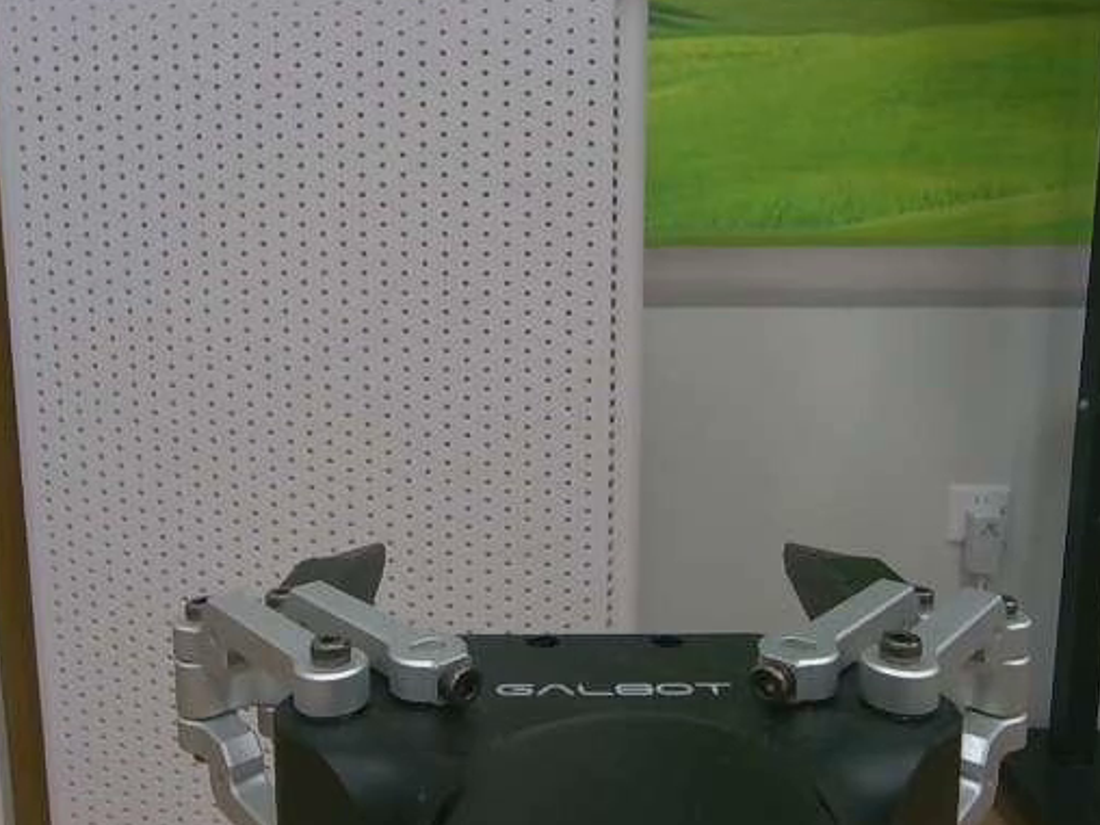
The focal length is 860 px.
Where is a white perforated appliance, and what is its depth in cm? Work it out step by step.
Position in the image: (319, 126)
Edges: (18, 386), (635, 371)
Apparent size = sqrt((635 - 18)^2 + (386 - 371)^2) = 617 px
Real size ≈ 54.3 cm
Depth = focal length * real size / apparent size = 860 * 54.3 / 617 = 75.7 cm
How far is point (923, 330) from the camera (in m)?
1.206
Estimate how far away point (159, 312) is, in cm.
73.3
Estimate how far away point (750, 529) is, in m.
1.266
